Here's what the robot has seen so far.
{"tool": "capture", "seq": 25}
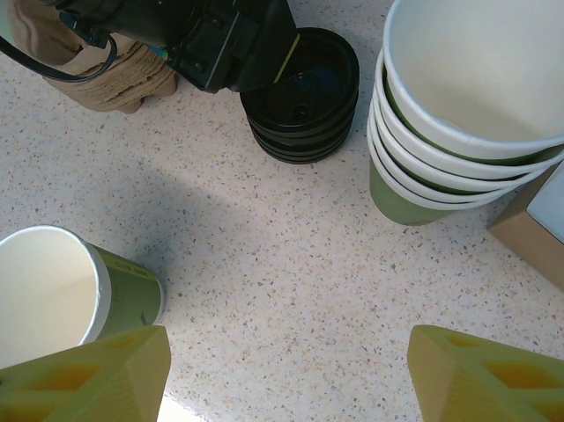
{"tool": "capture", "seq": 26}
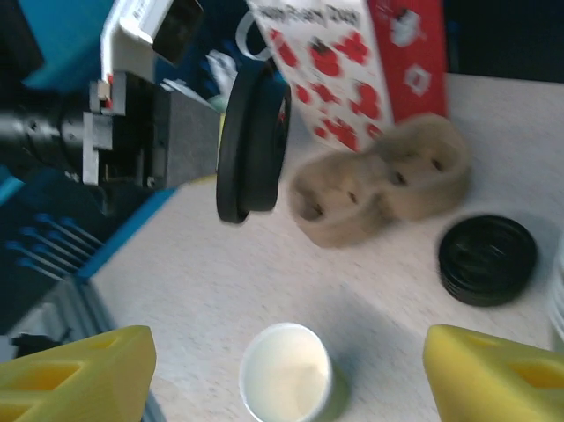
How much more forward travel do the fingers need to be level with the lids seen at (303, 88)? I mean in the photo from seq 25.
approx. 23.2 cm

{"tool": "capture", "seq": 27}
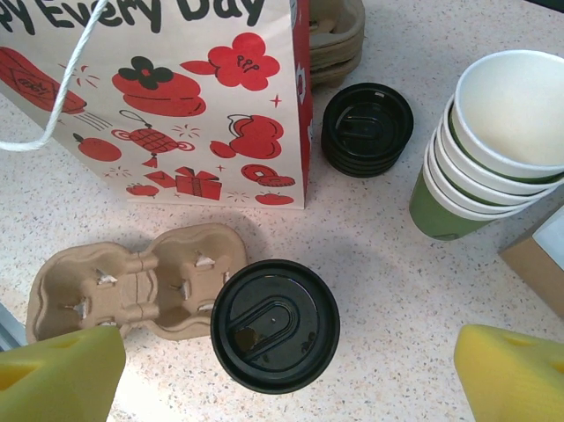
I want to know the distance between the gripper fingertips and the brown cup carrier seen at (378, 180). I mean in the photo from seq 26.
approx. 33.8 cm

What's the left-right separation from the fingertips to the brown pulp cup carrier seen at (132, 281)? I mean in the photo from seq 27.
left 14.5 cm

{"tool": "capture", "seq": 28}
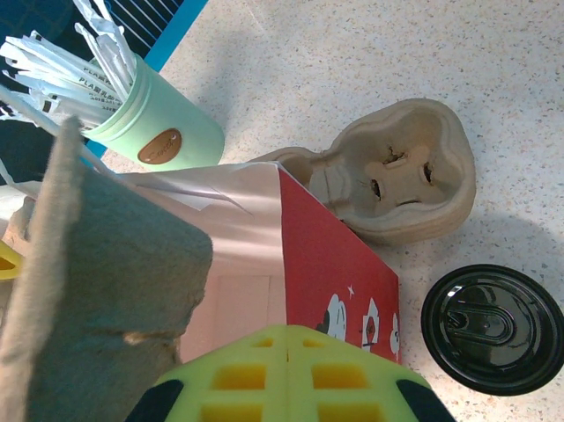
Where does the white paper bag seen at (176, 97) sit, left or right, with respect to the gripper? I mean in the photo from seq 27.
left

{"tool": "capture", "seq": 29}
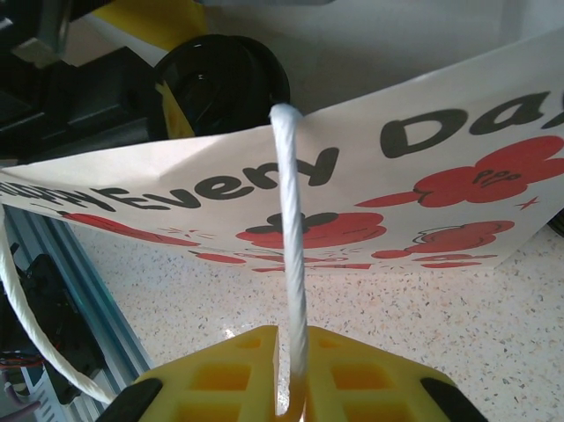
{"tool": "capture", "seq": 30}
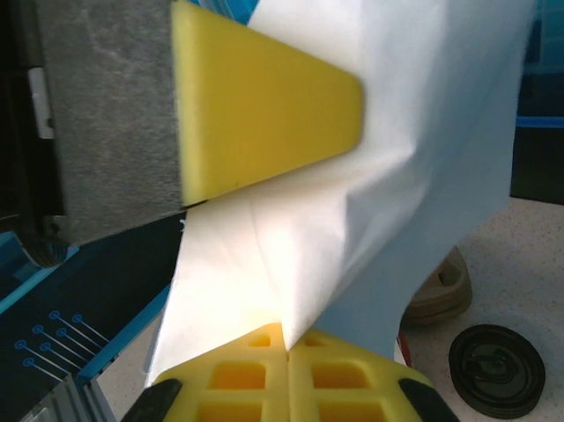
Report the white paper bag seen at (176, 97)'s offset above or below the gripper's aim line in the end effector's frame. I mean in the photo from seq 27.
up 4.2 cm

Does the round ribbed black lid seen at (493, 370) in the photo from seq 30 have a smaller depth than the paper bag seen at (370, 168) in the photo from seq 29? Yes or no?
no

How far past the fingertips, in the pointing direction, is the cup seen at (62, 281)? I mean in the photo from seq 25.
approx. 13.8 cm

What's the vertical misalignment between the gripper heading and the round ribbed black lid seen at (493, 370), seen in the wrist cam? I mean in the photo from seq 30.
down 25.5 cm

